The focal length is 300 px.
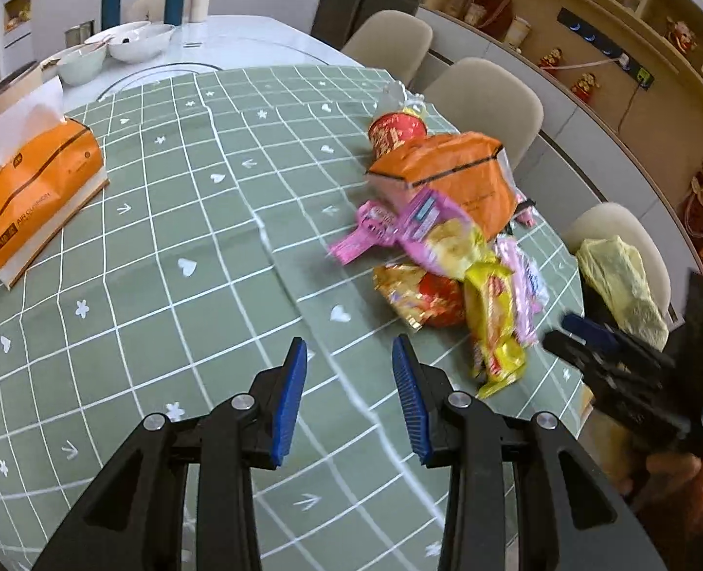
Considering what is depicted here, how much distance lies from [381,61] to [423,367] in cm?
136.5

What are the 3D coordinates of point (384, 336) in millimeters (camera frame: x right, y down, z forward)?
(26, 40, 232)

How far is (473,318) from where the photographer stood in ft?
0.783

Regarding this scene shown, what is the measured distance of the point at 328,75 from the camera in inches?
18.08

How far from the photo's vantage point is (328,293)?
23.7 centimetres

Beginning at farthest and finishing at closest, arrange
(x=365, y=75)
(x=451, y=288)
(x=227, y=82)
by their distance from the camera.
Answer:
1. (x=365, y=75)
2. (x=227, y=82)
3. (x=451, y=288)

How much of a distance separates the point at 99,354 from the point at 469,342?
0.305 meters

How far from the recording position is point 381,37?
0.969 meters

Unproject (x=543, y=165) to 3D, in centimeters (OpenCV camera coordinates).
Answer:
(70.4, -43.1, 86.2)

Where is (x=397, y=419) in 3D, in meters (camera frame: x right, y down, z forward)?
(0.033, 0.098, 0.201)

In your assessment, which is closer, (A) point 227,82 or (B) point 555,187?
(A) point 227,82

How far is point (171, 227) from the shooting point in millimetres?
219

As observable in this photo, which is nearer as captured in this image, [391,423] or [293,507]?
[293,507]

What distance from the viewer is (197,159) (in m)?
0.265

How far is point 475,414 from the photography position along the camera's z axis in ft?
0.230

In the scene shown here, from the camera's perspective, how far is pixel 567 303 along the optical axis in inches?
13.07

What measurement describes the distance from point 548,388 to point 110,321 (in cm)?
40.7

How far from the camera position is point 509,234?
1.139 feet

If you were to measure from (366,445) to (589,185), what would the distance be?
42.95 inches

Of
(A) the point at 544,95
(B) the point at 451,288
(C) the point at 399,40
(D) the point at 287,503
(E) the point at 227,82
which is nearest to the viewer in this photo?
(D) the point at 287,503

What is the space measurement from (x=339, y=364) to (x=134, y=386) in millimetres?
150

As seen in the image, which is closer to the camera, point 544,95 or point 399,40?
point 544,95

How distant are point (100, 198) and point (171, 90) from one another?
0.787ft
